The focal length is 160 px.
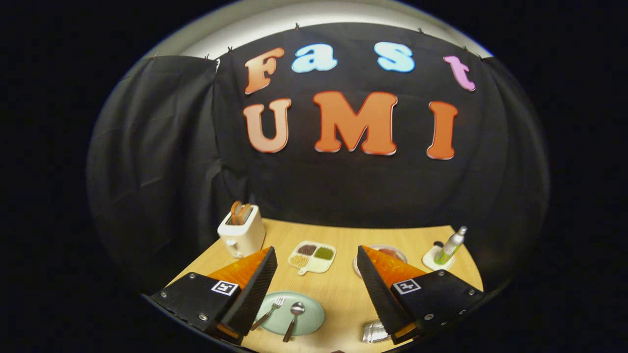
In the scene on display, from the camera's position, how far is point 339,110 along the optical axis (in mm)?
595

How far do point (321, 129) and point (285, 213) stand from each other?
1.917ft

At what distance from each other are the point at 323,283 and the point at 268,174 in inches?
26.39

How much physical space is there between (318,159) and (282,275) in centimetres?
56.3

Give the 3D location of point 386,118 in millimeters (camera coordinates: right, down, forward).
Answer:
(273, -295, 554)

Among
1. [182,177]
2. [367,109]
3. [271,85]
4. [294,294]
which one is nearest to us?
[294,294]

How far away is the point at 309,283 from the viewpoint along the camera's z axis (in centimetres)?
41.3

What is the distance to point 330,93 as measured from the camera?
22.46 inches

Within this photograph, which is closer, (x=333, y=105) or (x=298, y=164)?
(x=333, y=105)

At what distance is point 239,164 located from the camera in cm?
88.0

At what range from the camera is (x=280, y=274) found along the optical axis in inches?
17.61

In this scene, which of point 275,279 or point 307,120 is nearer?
point 275,279

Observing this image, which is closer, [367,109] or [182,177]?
[367,109]

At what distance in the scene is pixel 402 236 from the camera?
0.590 m

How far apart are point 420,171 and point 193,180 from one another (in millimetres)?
1198

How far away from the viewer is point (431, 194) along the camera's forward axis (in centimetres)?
62.5

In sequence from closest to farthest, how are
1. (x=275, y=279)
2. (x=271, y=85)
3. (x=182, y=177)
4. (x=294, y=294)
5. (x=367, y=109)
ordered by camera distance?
1. (x=294, y=294)
2. (x=275, y=279)
3. (x=367, y=109)
4. (x=271, y=85)
5. (x=182, y=177)

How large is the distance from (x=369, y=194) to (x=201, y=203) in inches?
37.91

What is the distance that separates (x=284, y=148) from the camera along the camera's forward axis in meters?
0.752

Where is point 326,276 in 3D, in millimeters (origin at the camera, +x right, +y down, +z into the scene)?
(27, 349, 440)

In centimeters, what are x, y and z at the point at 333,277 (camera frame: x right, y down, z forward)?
(4.9, 35.0, 43.4)

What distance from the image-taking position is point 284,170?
31.71 inches

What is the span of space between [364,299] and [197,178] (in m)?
1.047
